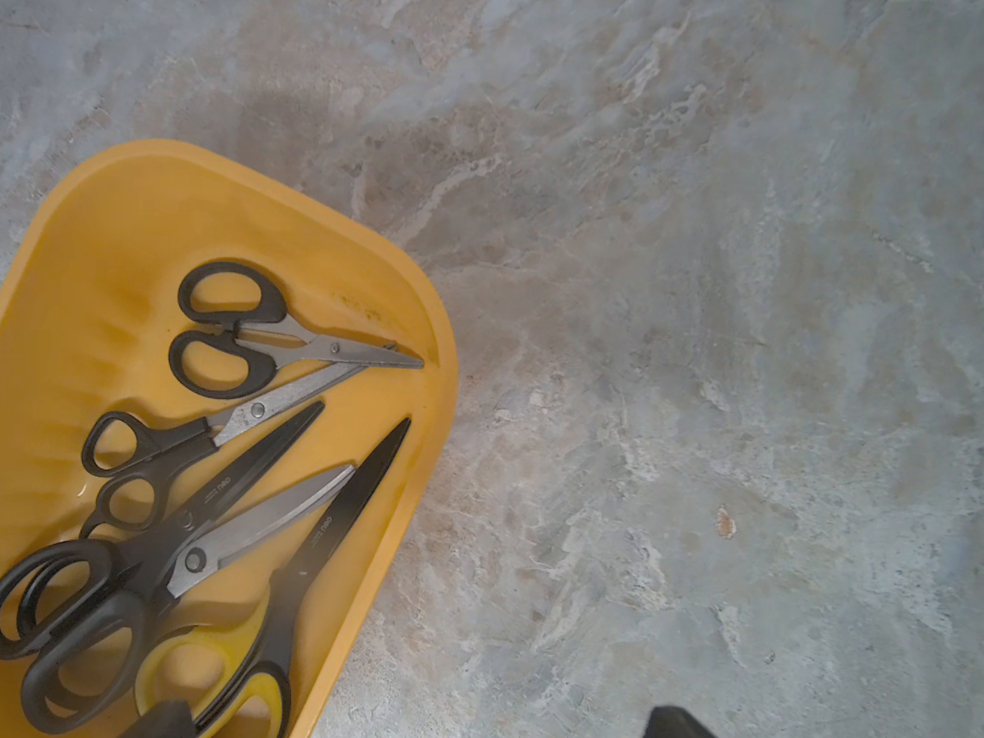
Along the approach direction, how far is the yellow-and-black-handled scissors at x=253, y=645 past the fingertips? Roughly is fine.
roughly 10 cm
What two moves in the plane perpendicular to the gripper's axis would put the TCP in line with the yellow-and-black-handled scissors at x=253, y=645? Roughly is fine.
left by 8 cm and down by 9 cm
